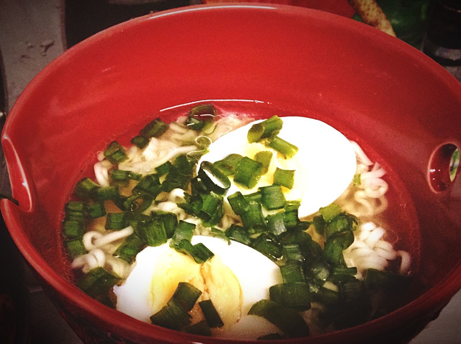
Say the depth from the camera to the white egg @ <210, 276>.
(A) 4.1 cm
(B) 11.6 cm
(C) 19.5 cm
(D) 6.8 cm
(C)

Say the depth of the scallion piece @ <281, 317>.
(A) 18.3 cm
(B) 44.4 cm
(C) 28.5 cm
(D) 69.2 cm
(A)

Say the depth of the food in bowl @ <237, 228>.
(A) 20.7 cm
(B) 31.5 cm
(A)

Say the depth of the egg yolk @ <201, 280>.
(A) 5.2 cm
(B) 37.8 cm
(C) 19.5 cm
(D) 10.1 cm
(C)

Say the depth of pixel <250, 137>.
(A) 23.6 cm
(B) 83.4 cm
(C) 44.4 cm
(A)

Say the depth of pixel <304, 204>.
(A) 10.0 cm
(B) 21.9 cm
(B)

